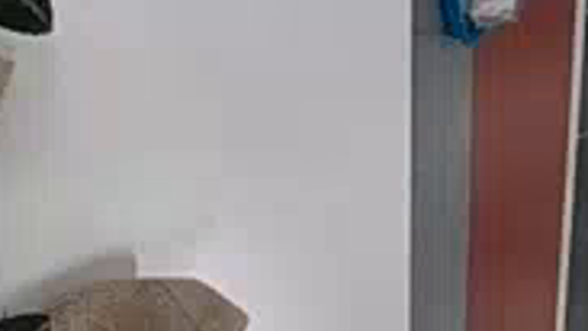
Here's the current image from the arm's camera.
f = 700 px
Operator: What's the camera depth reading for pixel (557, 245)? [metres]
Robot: Around 2.89m
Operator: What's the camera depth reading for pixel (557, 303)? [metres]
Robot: Around 2.98m
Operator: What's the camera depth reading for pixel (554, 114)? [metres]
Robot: Around 2.69m
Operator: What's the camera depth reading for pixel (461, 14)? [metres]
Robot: Around 1.90m
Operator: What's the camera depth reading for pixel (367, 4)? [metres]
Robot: Around 0.37m
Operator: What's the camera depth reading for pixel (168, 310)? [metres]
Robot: Around 0.26m
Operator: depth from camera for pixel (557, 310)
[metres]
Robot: Around 2.98m
